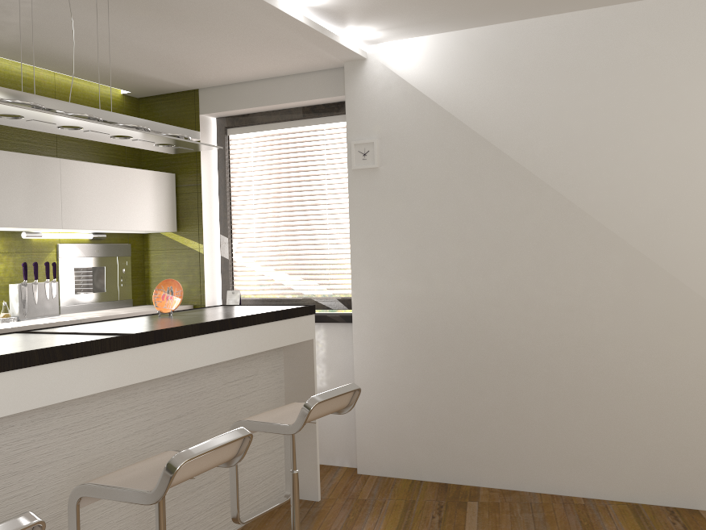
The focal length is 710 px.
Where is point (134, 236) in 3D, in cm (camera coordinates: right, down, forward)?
(-164, -21, 543)

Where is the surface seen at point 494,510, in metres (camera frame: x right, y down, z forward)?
(0.77, 1.34, 3.91)

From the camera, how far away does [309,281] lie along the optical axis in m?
5.13

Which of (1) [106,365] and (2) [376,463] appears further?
(2) [376,463]

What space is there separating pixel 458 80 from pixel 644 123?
3.62ft

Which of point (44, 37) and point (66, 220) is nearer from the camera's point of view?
point (44, 37)

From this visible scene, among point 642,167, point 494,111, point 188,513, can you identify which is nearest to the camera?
point 188,513

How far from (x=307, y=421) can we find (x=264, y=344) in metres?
0.83

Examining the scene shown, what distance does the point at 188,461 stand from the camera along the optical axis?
2.12 m

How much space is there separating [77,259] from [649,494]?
3865 millimetres

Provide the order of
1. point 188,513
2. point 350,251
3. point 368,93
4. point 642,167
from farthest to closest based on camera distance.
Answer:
point 350,251 > point 368,93 > point 642,167 > point 188,513

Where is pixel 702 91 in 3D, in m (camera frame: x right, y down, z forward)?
(1.85, -0.92, 3.71)

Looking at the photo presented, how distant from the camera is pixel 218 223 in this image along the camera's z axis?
545 centimetres

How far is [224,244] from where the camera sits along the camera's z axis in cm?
539

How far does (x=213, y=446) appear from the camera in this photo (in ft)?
7.32

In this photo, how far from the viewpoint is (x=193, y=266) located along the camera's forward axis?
17.5ft

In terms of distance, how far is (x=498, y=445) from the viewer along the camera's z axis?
4.24 meters

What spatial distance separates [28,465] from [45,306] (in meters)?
2.05

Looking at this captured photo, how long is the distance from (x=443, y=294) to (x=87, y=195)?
2.34 meters

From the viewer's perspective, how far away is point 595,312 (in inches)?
157

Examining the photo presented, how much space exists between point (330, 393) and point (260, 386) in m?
1.14

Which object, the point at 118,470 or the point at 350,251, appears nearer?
the point at 118,470

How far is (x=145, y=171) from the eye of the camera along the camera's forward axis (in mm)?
5069
